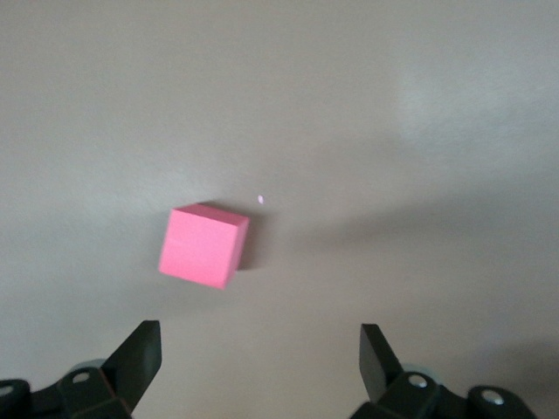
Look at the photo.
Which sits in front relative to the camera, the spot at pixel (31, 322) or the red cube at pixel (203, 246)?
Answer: red cube at pixel (203, 246)
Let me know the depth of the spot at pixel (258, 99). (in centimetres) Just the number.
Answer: 33.7
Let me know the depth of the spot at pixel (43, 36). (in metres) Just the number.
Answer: 0.341
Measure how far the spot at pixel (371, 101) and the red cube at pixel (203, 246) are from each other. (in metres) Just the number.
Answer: 0.212
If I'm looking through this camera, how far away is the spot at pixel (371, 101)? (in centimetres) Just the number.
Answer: 33.1
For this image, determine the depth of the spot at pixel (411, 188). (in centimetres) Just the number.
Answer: 33.9
